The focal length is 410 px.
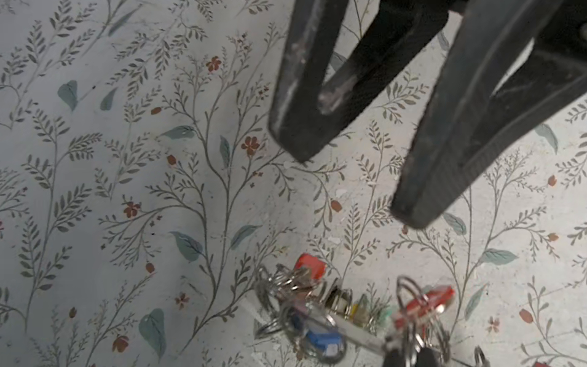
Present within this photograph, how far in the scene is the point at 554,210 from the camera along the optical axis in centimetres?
29.8

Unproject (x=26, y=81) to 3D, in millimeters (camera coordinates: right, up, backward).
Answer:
(-241, 95, -468)

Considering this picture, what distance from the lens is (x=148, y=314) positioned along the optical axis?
1.217 feet

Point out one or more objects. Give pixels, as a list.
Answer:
- orange-red tag (430, 301)

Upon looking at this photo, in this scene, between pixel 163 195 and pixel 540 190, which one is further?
pixel 163 195

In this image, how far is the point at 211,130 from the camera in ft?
1.320

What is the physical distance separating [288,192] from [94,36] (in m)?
0.256

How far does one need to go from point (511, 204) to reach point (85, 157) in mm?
371

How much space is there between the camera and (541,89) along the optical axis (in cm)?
9.4

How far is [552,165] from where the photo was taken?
30.7cm

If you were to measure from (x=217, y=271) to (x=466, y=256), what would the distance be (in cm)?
19.8

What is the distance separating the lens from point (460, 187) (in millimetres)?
92

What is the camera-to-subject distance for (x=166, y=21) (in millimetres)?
449

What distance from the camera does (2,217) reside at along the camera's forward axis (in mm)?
430

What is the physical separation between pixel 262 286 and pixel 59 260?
0.168 m

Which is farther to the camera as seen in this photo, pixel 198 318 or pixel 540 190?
pixel 198 318

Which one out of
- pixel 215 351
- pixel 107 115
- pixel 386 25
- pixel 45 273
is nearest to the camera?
pixel 386 25

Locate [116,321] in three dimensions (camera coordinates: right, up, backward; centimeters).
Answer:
(-12.5, -9.5, -37.7)
